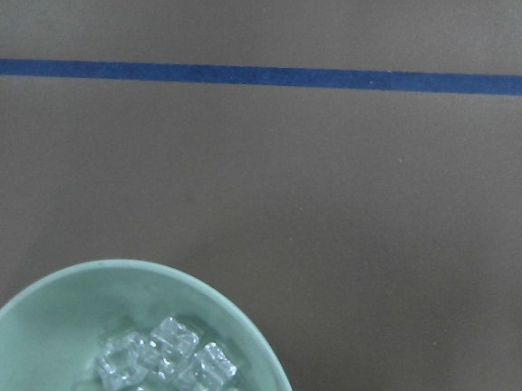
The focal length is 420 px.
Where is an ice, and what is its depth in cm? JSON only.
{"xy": [120, 369], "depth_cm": 19.1}
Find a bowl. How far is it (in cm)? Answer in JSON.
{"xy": [39, 345], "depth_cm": 17.7}
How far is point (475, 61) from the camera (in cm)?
19.9
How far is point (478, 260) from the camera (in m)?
0.186
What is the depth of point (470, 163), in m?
0.192
